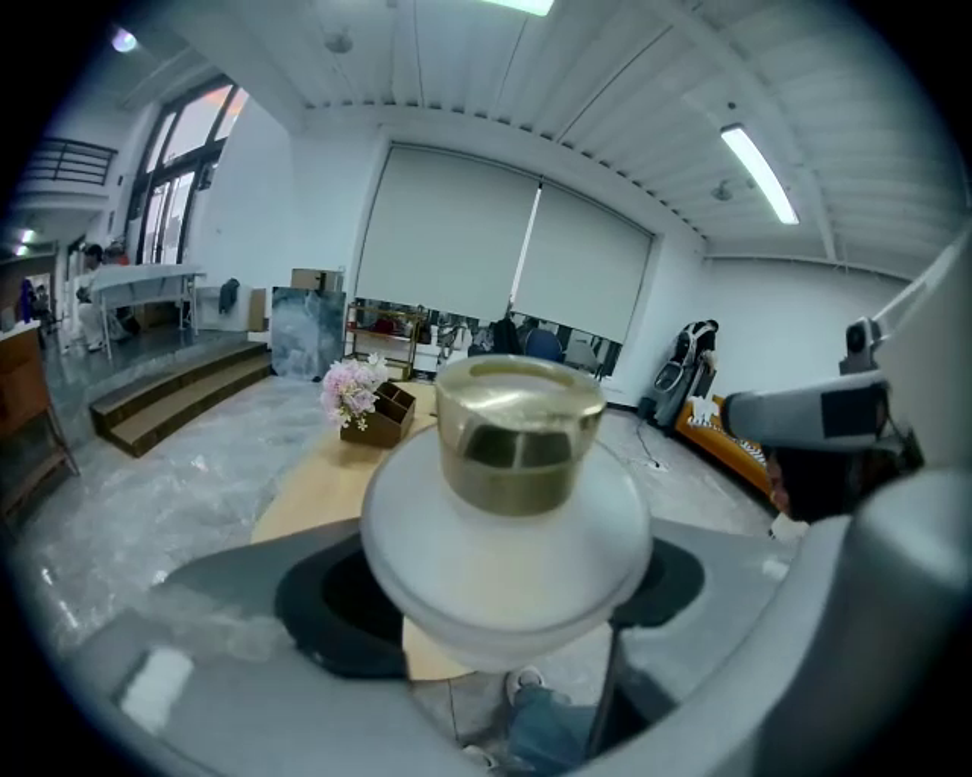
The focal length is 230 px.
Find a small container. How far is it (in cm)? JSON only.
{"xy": [509, 509], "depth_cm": 6.3}
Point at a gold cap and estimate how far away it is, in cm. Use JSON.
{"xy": [520, 428], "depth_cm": 6.0}
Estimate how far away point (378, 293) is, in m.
2.122
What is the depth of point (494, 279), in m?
2.264
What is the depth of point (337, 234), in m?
1.691
